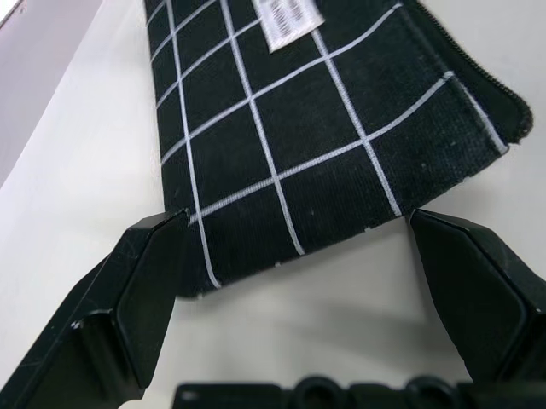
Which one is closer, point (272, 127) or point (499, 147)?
point (499, 147)

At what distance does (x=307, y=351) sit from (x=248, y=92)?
0.313ft

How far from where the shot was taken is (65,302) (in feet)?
0.202

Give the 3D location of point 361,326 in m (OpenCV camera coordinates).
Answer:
(0.027, 0.037, 0.101)

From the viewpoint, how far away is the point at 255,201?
0.375 feet

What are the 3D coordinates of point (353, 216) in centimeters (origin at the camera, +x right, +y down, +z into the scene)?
(2.4, 0.3, 9.8)

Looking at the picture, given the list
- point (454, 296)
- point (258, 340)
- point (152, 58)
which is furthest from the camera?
point (152, 58)

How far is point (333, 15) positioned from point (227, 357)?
0.416 ft

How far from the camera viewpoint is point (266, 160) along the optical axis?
11.6 centimetres

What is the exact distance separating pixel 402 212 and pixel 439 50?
0.161 feet

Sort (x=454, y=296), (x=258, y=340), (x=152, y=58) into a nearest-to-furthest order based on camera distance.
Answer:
(x=454, y=296) → (x=258, y=340) → (x=152, y=58)

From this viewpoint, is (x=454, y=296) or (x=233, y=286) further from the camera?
(x=233, y=286)

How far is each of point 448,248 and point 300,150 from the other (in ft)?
0.175

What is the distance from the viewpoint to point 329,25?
119 mm

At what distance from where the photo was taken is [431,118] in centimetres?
9.3

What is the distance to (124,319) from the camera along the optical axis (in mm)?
62

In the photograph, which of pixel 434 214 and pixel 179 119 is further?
pixel 179 119

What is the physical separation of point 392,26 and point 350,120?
0.034 m

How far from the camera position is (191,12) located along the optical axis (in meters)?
0.168

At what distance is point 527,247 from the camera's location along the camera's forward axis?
0.090 m

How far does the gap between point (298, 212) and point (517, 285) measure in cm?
5.9

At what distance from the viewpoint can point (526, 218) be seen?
9.0 cm

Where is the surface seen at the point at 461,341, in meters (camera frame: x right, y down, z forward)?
(0.045, 0.032, 0.079)
